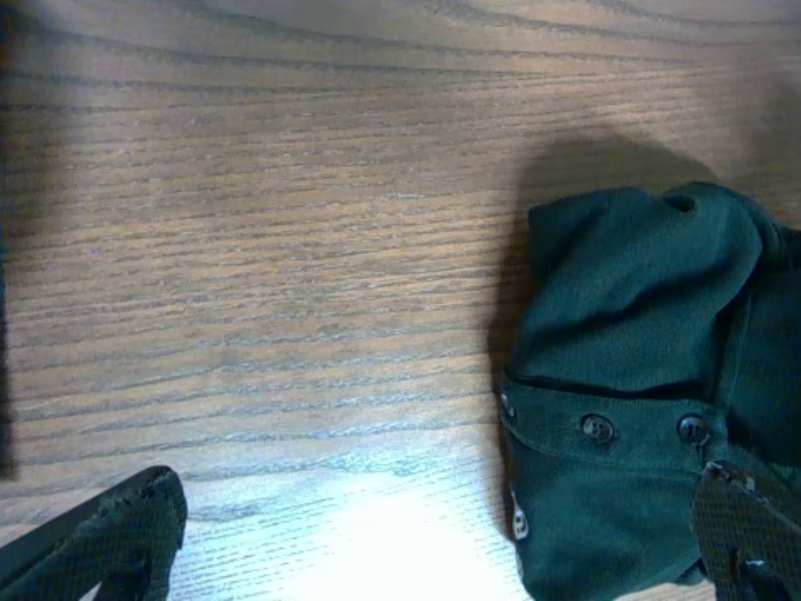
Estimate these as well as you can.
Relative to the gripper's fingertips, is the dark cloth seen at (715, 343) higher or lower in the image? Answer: higher
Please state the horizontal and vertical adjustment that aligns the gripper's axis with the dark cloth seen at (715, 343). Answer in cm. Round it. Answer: 12 centimeters to the right; 5 centimeters down
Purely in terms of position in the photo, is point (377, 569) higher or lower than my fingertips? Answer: lower
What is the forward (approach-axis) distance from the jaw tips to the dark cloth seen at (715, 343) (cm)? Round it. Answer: 13 centimeters
